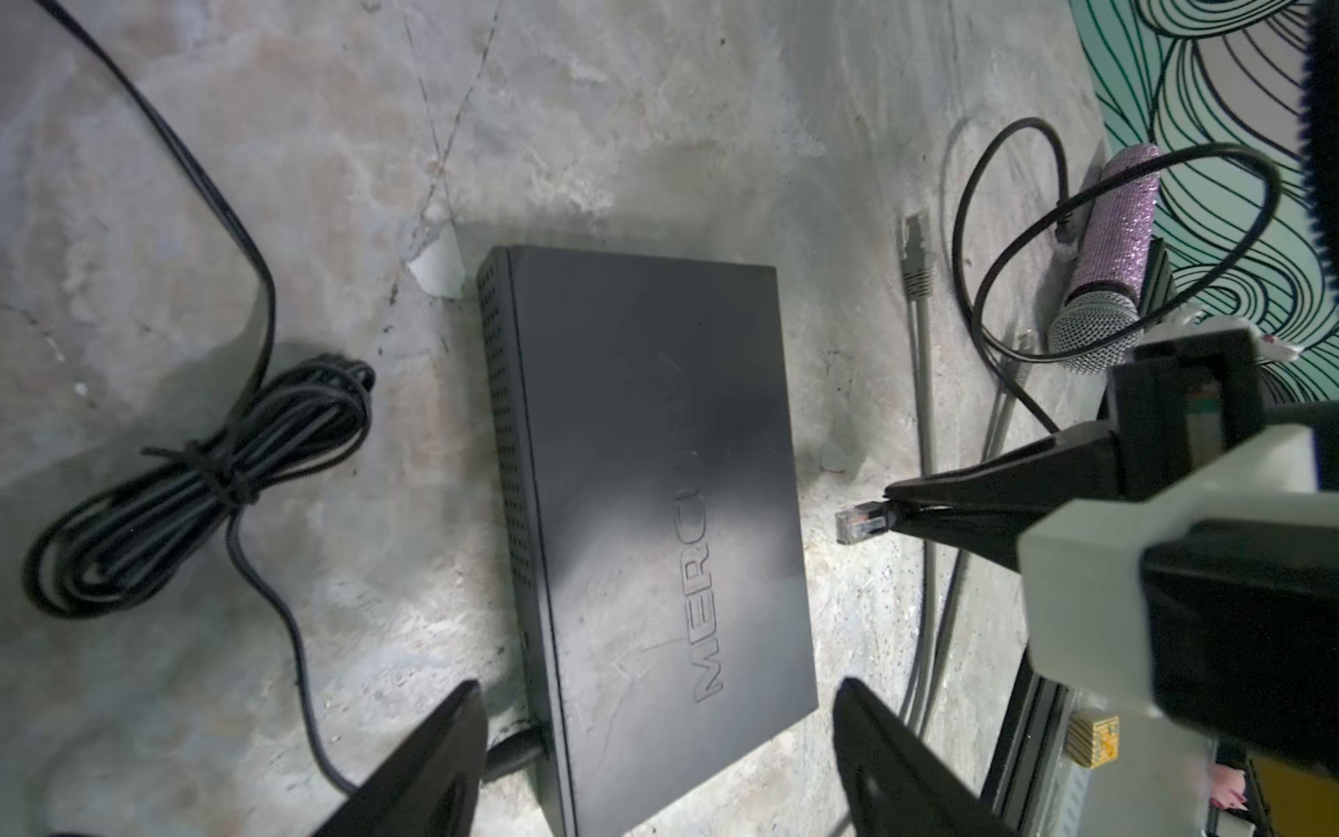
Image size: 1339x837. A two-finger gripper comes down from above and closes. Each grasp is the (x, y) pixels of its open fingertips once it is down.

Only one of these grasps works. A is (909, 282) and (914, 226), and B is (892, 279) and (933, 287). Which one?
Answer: B

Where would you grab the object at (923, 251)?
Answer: [[893, 315], [939, 283]]

